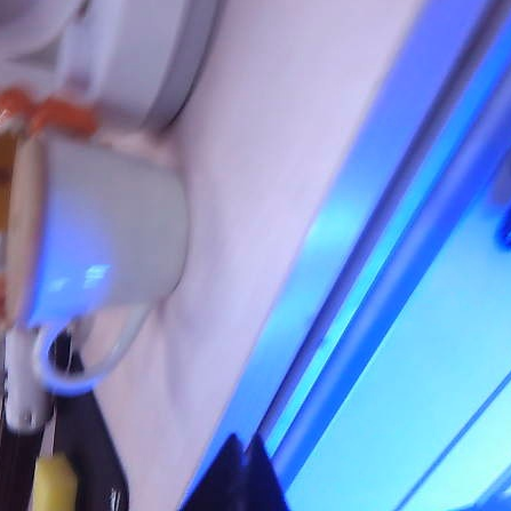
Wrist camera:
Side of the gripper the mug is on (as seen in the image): left
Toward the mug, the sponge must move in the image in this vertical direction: up.
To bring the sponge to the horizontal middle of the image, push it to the right.
